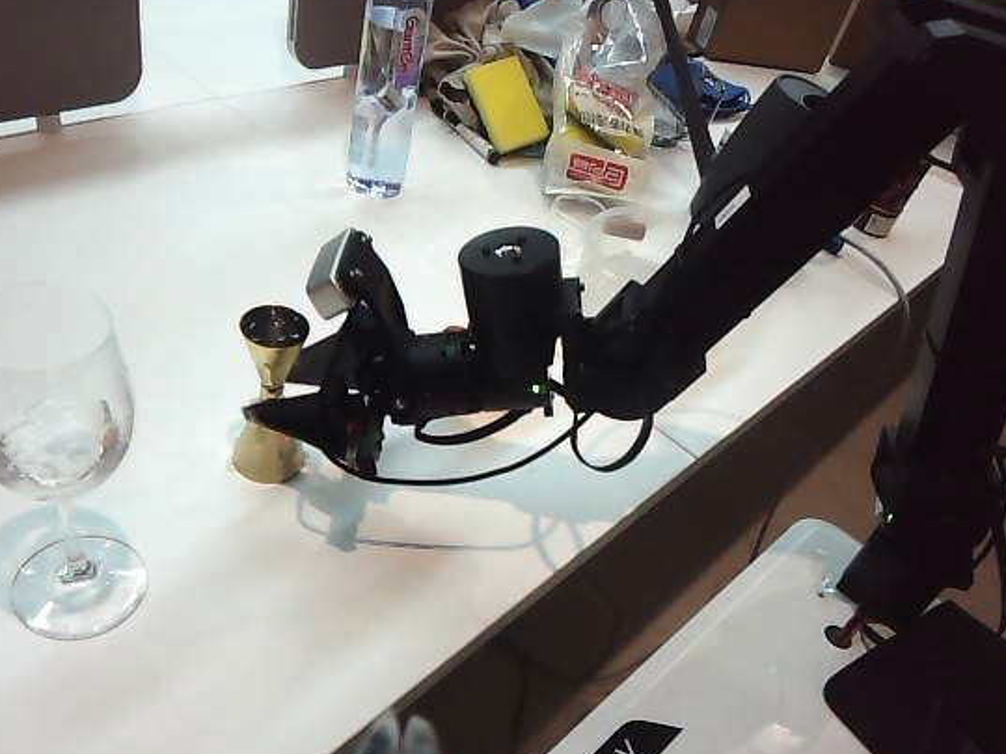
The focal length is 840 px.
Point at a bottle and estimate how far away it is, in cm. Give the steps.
Pixel: (384, 88)
Endpoints: (356, 80), (418, 89)
Span in the image = sqrt((418 - 356)^2 + (89 - 80)^2) = 63 px
Actual span ≈ 6.3 cm
Depth = focal length * actual span / span in the image = 840 * 6.3 / 63 = 84.0 cm
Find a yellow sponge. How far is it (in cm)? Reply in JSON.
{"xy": [507, 99], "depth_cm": 102.2}
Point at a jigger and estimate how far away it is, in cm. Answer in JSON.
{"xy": [271, 393], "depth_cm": 56.7}
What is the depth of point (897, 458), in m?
0.57
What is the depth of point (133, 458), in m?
0.59
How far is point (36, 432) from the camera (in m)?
0.38
